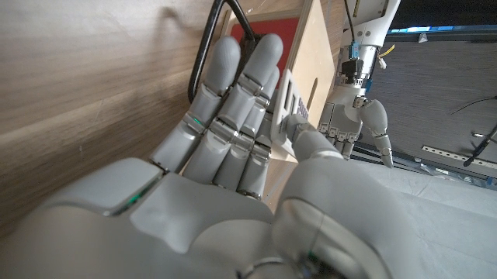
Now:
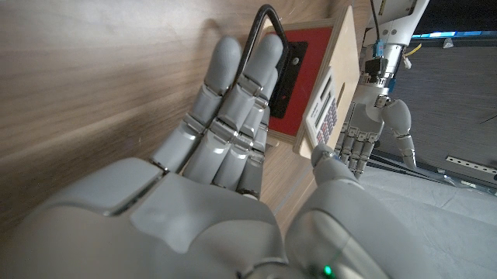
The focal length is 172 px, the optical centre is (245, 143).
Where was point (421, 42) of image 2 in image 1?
[397, 38]
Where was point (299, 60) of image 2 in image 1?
hidden
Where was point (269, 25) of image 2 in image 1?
[234, 16]
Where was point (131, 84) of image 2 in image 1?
[61, 84]
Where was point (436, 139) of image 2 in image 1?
[412, 130]
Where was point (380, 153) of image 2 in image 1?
[362, 144]
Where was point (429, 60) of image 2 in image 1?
[404, 55]
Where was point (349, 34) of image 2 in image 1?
[317, 26]
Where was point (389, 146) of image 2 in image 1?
[370, 137]
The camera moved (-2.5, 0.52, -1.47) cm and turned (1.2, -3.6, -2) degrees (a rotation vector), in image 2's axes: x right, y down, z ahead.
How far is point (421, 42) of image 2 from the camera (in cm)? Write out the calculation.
Same point in image 1: (397, 38)
Lens distortion: small, but non-square pixels can throw off triangulation
Estimated depth: about 134.2 cm
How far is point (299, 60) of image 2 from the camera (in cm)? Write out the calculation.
Same point in image 1: hidden, so can't triangulate
Estimated depth: about 19.2 cm
